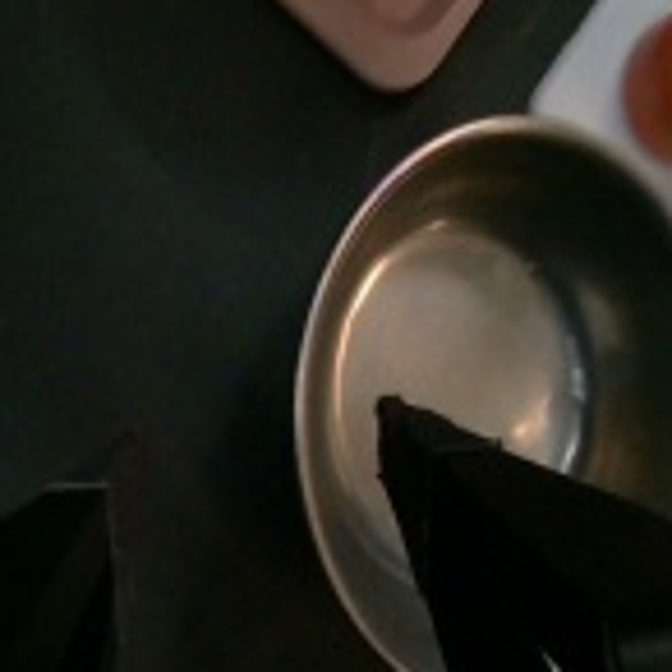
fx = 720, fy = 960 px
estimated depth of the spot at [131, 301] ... 0.23 m
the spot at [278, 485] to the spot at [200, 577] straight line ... 0.03 m
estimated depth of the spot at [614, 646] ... 0.08 m
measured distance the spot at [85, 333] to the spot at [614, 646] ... 0.18 m
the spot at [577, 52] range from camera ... 0.25 m
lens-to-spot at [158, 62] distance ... 0.23 m
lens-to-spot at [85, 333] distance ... 0.22 m
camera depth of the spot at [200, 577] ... 0.23 m
